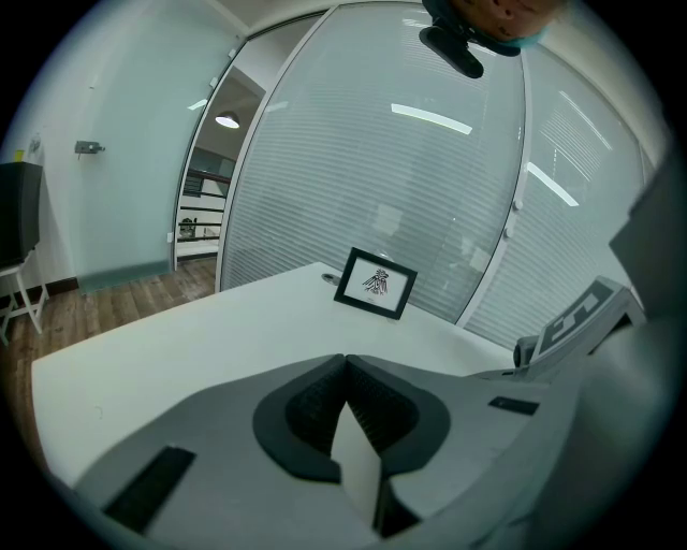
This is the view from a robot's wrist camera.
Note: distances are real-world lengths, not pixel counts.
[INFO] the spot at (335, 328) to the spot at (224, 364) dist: 6.1 inches
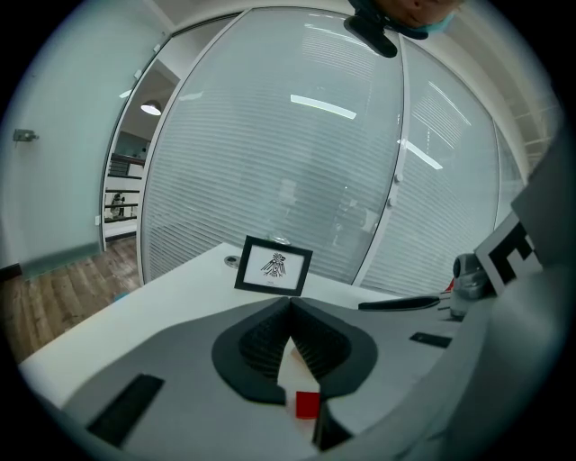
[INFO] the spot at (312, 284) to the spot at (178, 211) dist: 23.4 inches
